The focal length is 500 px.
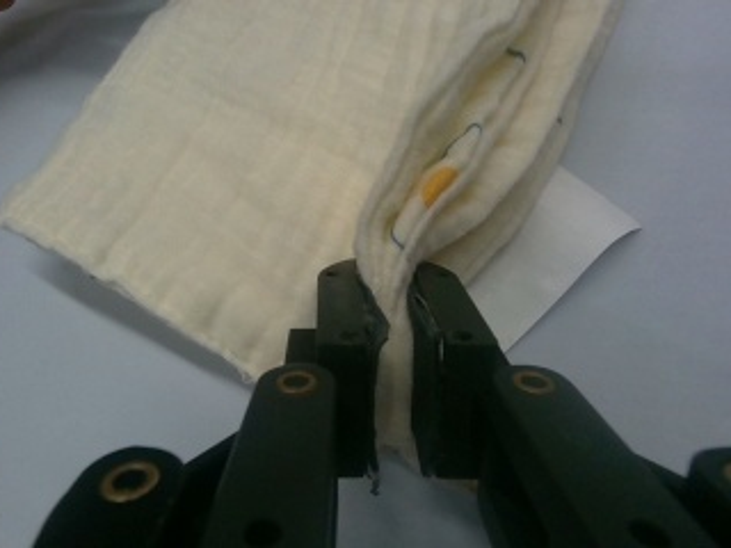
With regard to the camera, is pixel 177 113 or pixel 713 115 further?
pixel 177 113

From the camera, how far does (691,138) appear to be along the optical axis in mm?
123

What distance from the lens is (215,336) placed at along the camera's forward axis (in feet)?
0.377

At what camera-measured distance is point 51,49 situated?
0.735ft

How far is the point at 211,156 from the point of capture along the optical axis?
0.159 m

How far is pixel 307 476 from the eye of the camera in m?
0.054

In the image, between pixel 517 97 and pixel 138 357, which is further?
pixel 138 357

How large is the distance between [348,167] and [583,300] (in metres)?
0.070

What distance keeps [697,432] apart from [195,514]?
0.094 meters

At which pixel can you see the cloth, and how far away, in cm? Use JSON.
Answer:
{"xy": [314, 160], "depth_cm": 14.7}

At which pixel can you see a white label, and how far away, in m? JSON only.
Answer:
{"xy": [556, 243], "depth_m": 0.105}

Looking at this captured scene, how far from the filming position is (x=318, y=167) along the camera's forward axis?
145mm

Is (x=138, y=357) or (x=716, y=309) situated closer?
(x=716, y=309)

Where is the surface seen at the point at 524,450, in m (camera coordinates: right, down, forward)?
(0.019, 0.022, 0.061)

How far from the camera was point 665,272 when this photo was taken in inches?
4.49

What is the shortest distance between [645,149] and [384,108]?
0.223ft

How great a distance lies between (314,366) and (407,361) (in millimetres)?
25

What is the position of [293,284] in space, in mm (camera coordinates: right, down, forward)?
(-18, 3, 125)

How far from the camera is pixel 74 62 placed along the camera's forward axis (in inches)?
8.48
